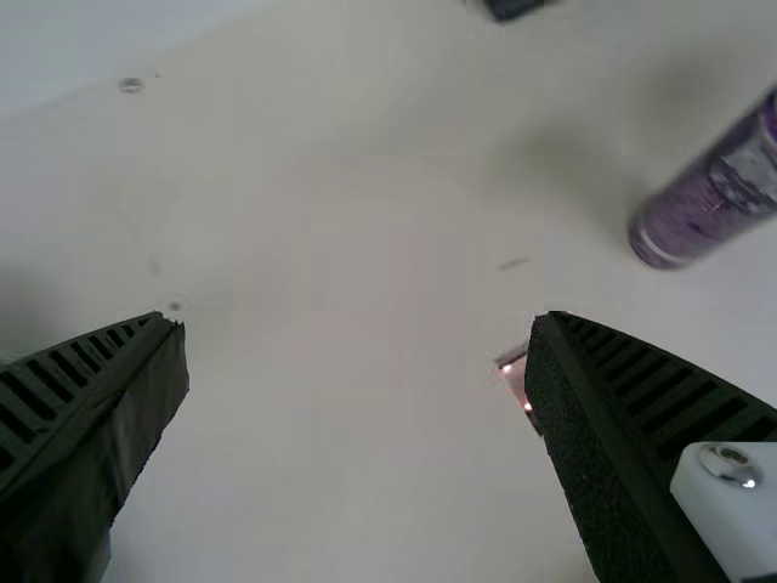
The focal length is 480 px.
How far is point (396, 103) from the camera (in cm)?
40.3
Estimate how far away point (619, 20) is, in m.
0.425
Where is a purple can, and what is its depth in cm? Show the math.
Position in the image: (724, 194)
Opposite edges: (695, 162), (752, 226)
Size in pixels = √((752 − 695)² + (226 − 162)²) = 86 px
Real size ≈ 5.2 cm
Distance = focal length × real size / size in pixels = 480 × 5.2 / 86 = 29.0 cm
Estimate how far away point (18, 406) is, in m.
0.079
